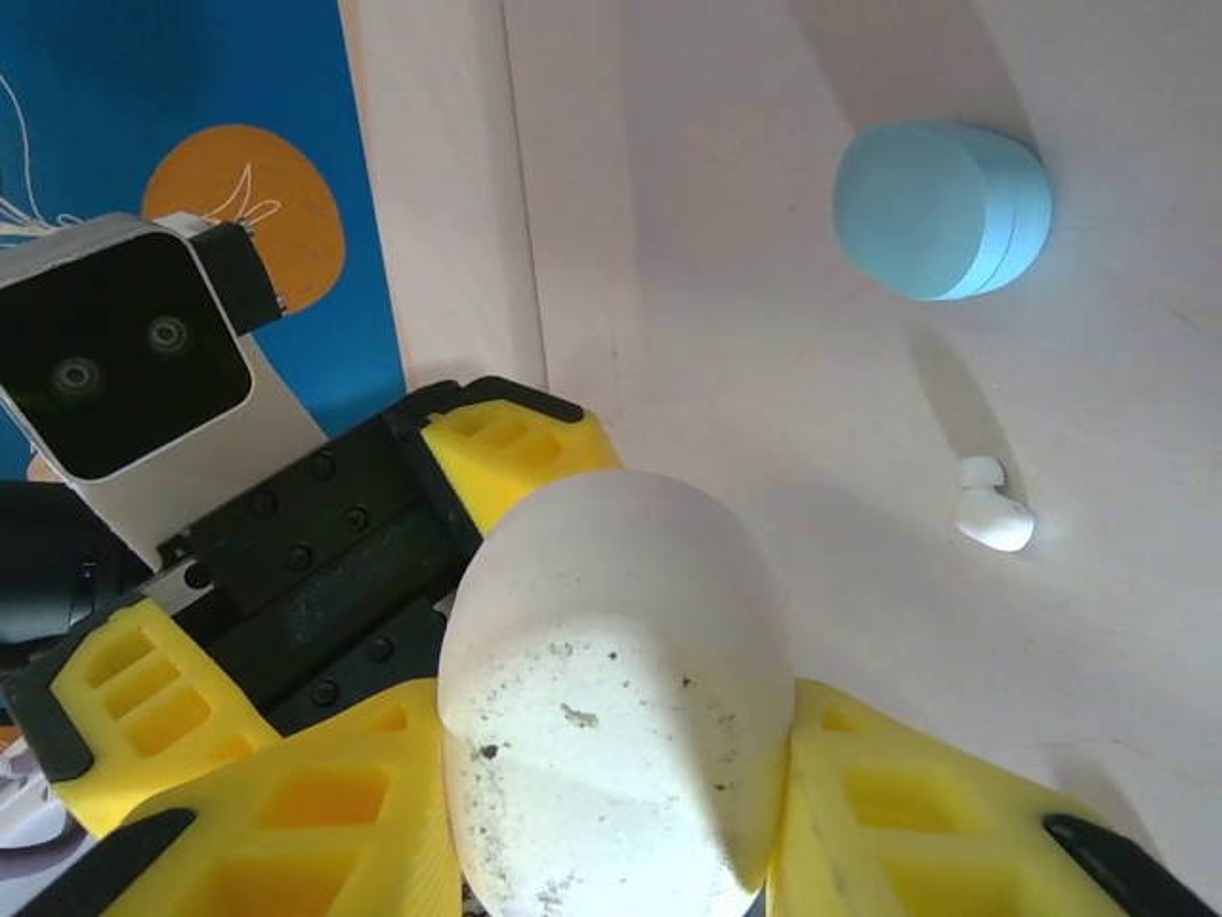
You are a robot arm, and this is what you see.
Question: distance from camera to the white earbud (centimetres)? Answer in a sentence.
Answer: The white earbud sits about 19.8 cm away.

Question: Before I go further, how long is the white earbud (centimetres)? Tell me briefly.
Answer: Probably 2.5 cm.

